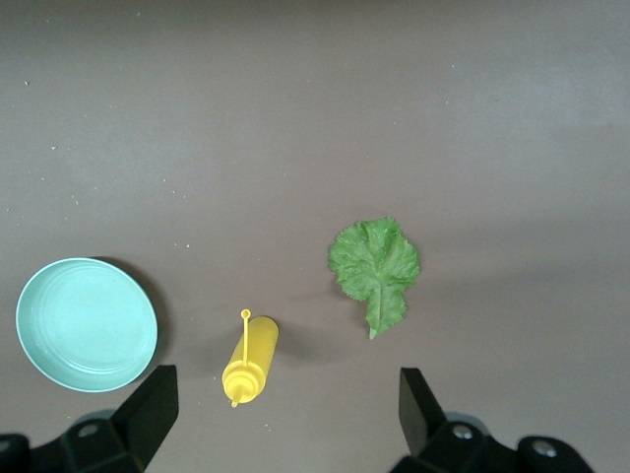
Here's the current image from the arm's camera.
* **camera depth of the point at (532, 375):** 55.3 centimetres.
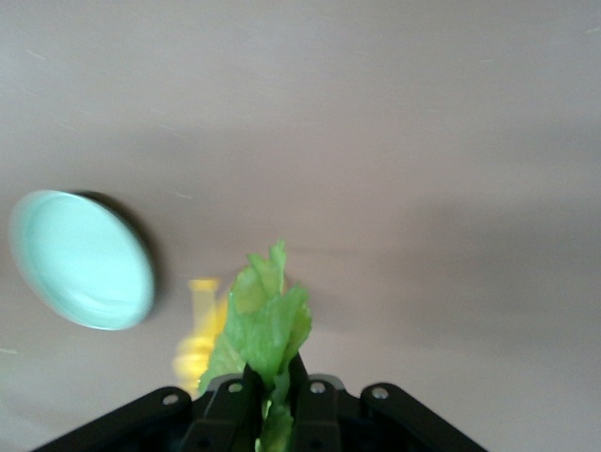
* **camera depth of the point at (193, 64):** 36.6 centimetres.
